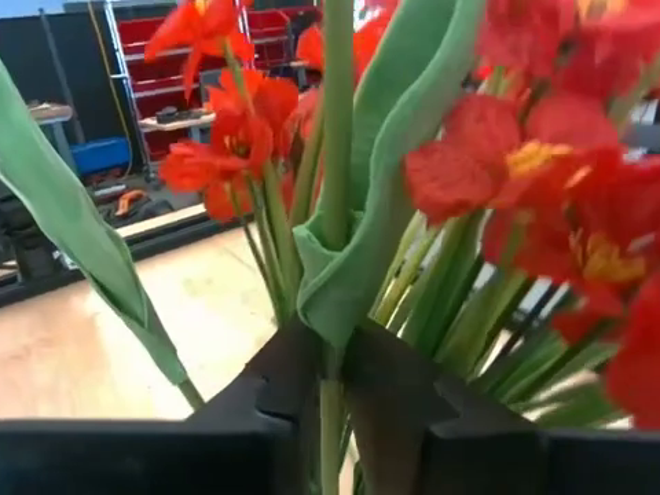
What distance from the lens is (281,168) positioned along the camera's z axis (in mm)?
108

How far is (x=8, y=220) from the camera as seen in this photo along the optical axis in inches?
20.95

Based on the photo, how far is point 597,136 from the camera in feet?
0.275

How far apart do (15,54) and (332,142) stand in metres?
4.265

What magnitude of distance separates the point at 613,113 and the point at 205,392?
0.373 meters

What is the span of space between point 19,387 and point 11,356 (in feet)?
0.219

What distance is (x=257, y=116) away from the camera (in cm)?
10.7

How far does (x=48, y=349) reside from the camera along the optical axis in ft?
1.520

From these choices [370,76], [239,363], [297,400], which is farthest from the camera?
[239,363]

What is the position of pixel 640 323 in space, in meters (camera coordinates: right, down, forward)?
(0.058, 0.014, 0.089)

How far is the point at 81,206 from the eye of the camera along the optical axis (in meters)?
0.105

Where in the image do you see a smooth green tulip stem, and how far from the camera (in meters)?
[330, 206], 0.088 meters

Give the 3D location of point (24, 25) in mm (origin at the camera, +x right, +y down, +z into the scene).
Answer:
(-2388, -1738, 3239)

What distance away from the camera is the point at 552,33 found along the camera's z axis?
0.086 metres

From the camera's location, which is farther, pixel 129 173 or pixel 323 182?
pixel 129 173

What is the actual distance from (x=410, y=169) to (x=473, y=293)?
0.041 metres

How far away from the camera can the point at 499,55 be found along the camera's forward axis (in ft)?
0.283

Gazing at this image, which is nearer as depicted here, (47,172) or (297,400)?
(297,400)
